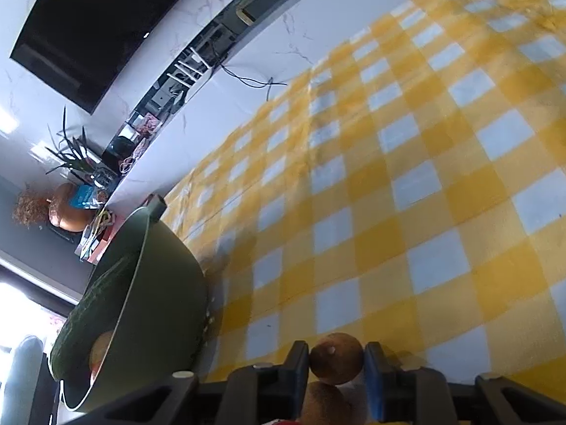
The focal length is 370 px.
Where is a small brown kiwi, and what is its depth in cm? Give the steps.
Pixel: (336, 357)
Opposite edges: (336, 332), (336, 384)
Size in the image = 384 - 332 = 52 px
Real size ≈ 2.1 cm
Distance = focal length * real size / size in the image = 370 * 2.1 / 52 = 14.9 cm
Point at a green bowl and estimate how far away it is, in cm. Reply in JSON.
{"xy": [158, 330], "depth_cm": 23.5}
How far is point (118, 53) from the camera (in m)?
1.391
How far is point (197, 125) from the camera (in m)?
1.647
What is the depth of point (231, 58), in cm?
141.4
